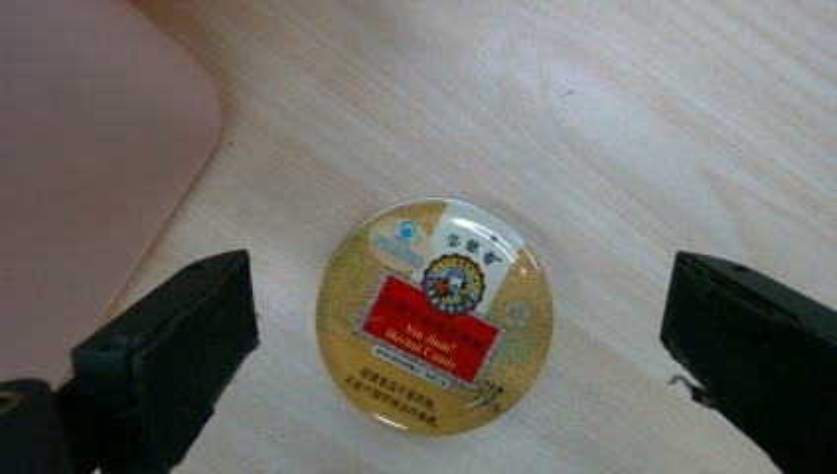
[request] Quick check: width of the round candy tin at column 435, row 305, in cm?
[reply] 7
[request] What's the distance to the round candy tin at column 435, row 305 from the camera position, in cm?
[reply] 13
